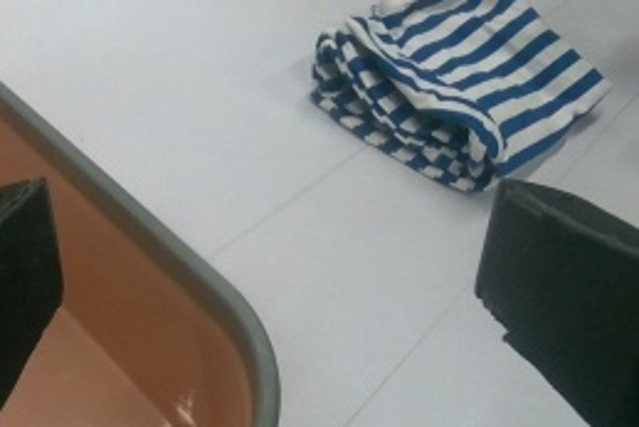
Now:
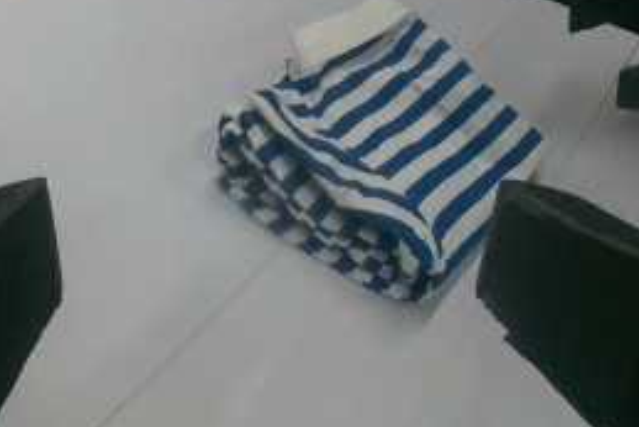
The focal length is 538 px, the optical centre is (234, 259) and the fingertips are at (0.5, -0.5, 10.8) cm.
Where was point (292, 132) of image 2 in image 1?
[379, 50]
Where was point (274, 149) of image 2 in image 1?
[363, 63]
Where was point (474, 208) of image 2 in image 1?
[537, 125]
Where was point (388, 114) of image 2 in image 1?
[462, 50]
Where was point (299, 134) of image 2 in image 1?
[385, 53]
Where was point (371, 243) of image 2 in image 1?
[443, 141]
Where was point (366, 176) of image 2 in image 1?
[442, 88]
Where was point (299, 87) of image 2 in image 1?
[385, 22]
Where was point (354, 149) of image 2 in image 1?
[431, 70]
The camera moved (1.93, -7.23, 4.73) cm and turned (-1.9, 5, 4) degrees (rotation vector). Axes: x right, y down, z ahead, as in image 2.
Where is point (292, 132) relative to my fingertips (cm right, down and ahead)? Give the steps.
Match in image 1: (379, 50)
Lens distortion: small
With the camera's turn undone = (379, 50) rotated by (1.9, -5, -4) degrees = (316, 25)
Disparity in y = 25 - 132 = -107 px
Pixels from centre = 25 - 259 = -234 px
Depth = (focal length * move down - pixels from centre * move ahead) / disparity = (538 * (-7.23) - (-234) * 4.73) / (-107) = (-3889.74 - (-1106.82)) / (-107) = -2782.92 / (-107) = 26.0 cm
Right of the camera = (x - centre x) * depth / focal length = (292 - 234) * 26.0 / 538 = 2.8 cm
Down from the camera = (y - centre y) * depth / focal length = (132 - 259) * 26.0 / 538 = -6.1 cm
From the fingertips = (right, down, depth) - fingertips = (2.8, -6.1, 26.0) - (0.5, -0.5, 10.8) = (2.3, -5.6, 15.2) cm
Is that point where the fingertips would close? no
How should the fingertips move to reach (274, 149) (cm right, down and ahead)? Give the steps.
Match in image 1: (363, 63)
Lens distortion: small
With the camera's turn undone = (363, 63) rotated by (1.9, -5, -4) degrees = (301, 39)
Disparity in y = 39 - 149 = -110 px
Pixels from centre = 39 - 259 = -220 px
Depth = (focal length * move down - pixels from centre * move ahead) / disparity = (538 * (-7.23) - (-220) * 4.73) / (-110) = (-3889.74 - (-1040.6)) / (-110) = -2849.14 / (-110) = 25.9 cm
Right of the camera = (x - centre x) * depth / focal length = (274 - 234) * 25.9 / 538 = 1.9 cm
Down from the camera = (y - centre y) * depth / focal length = (149 - 259) * 25.9 / 538 = -5.3 cm
From the fingertips = (right, down, depth) - fingertips = (1.9, -5.3, 25.9) - (0.5, -0.5, 10.8) = (1.4, -4.8, 15.1) cm
Is that point where the fingertips would close? no
